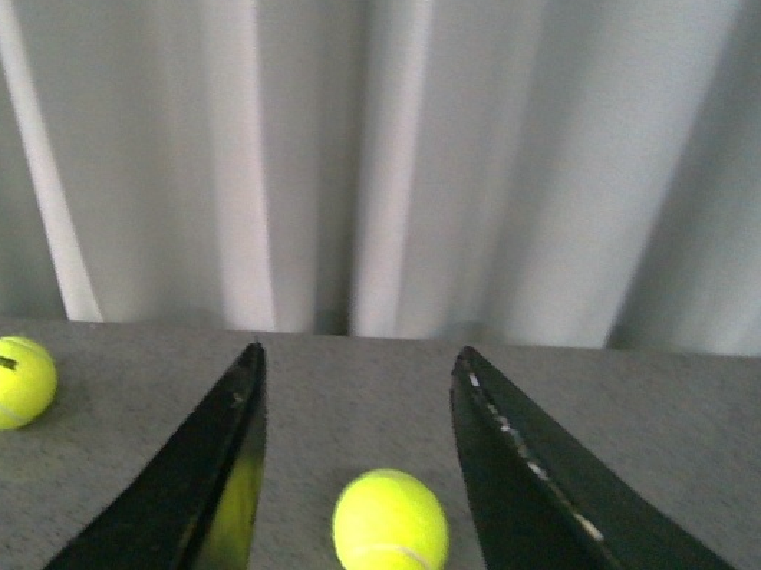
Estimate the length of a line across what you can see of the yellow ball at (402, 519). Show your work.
Real size ≈ 6.6 cm
Endpoints: (332, 519), (445, 519)
Apparent size = 445 - 332 = 113 px
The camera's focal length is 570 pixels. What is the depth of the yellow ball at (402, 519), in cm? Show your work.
Distance from the camera = focal length * real size / apparent size = 570 * 6.6 / 113 = 33.3 cm
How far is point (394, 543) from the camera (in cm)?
30.9
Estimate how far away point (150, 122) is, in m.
0.453
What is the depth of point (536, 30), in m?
0.404
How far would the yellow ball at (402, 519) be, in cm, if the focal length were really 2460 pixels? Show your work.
Distance from the camera = focal length * real size / apparent size = 2460 * 6.6 / 113 = 143.7 cm
